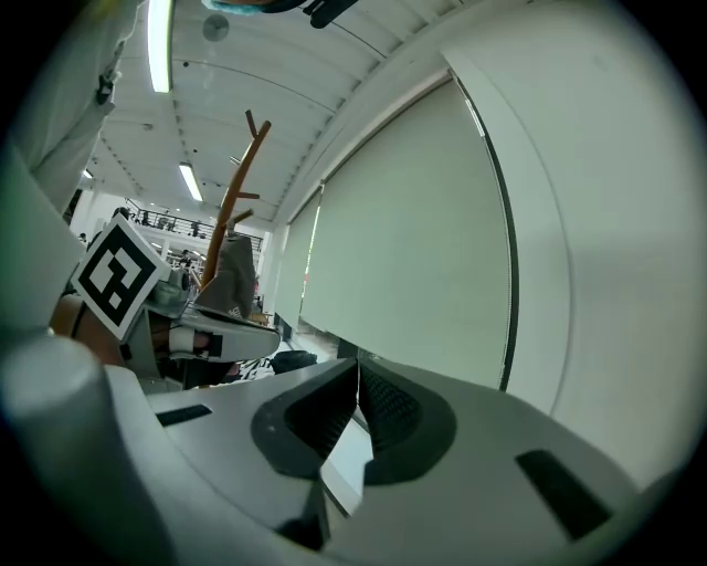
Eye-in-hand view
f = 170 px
Q1. For this image, is the garment @ (232, 278) less than 19 inches away from the camera?
A1. yes

Q2. How much is the distance from the stand @ (234, 181) to point (289, 386)? [inches] Leave out the unit.
A2. 21.1

Q3. How far away from the viewer does the stand @ (234, 181) sit? [inches] Leave out the unit.
A3. 14.3

